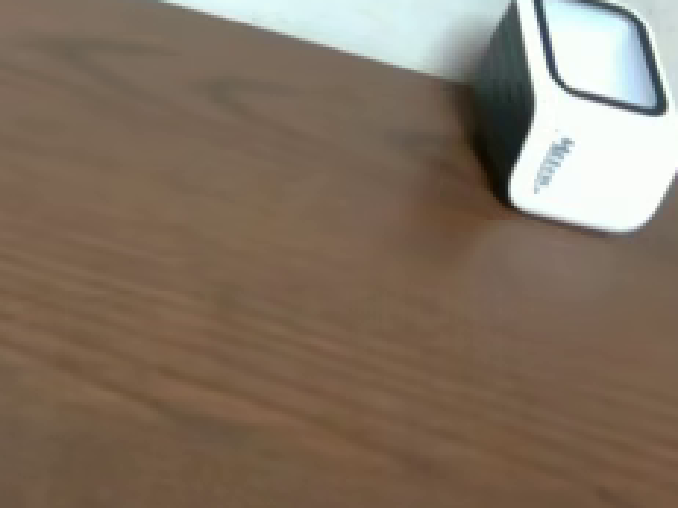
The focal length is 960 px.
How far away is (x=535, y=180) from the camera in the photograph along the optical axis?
1.680 feet

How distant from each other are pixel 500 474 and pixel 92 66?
281 mm

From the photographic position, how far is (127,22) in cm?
53.2

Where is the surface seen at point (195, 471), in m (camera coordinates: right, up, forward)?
(-0.047, -0.070, 0.303)

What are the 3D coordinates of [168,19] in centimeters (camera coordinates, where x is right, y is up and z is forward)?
(-10.1, 13.8, 55.1)

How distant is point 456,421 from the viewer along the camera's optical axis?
0.374 m

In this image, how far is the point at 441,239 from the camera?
475 millimetres

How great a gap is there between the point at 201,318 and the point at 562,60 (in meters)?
0.262

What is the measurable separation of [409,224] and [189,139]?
0.373ft

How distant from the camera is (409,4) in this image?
59.5 centimetres

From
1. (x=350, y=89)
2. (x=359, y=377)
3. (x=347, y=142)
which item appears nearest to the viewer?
(x=359, y=377)

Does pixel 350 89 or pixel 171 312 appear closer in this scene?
pixel 171 312

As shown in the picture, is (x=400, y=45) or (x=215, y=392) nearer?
(x=215, y=392)

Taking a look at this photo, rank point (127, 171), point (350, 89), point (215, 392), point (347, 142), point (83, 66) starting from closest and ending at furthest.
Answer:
point (215, 392), point (127, 171), point (83, 66), point (347, 142), point (350, 89)

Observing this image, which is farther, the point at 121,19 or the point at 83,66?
the point at 121,19

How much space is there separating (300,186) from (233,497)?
0.640ft

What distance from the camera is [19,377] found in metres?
0.301

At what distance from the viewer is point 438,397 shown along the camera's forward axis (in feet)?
1.250

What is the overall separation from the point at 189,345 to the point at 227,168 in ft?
0.413

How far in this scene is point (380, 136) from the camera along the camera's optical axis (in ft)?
1.752

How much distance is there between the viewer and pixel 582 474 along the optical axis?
382 mm

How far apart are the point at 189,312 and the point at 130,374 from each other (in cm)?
4.5

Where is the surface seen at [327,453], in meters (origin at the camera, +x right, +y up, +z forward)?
(-0.005, -0.069, 0.334)
